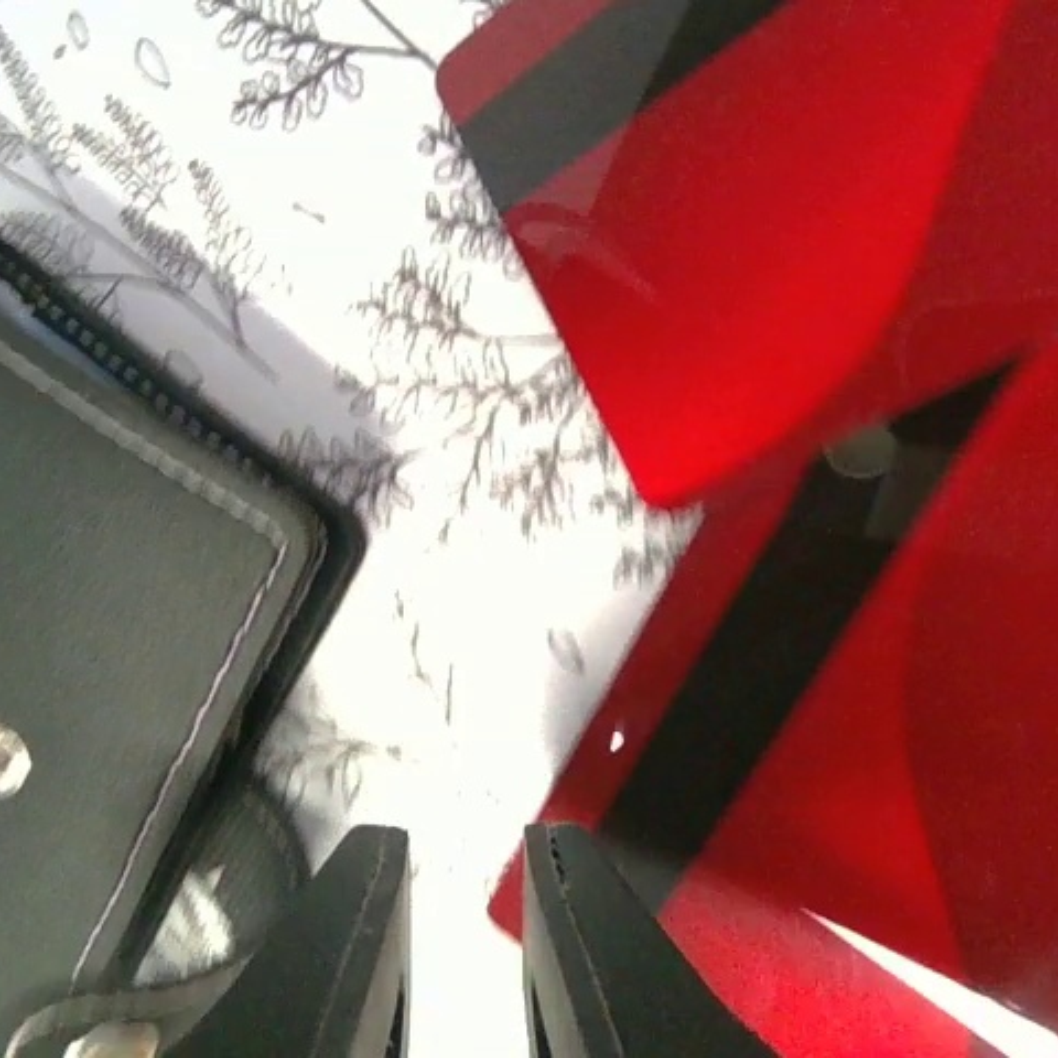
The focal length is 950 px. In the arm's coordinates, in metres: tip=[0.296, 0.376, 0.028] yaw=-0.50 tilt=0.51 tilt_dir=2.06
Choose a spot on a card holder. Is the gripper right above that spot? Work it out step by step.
Card holder: pixel (82, 571)
Going straight down, the gripper lands at: (545, 803)
Error right in the image ≈ -0.050 m
Error up in the image ≈ 0.027 m
Image right, in the arm's axes = (cos(yaw), sin(yaw)) = (cos(-0.50), sin(-0.50)) = (0.878, -0.479)
Image up, in the arm's axes = (-sin(yaw), cos(yaw)) = (0.479, 0.878)
Move = error right * image right + error up * image up = -0.050 * (0.878, -0.479) + 0.027 * (0.479, 0.878) = (-0.031, 0.048) m
New position = tip + move = (0.296, 0.376) + (-0.031, 0.048) = (0.265, 0.424) m
Length of the move = sqrt((-0.031)^2 + 0.048^2) = 0.057 m
Lined up (within 0.02 m)? 0.057 >= 0.02, so no
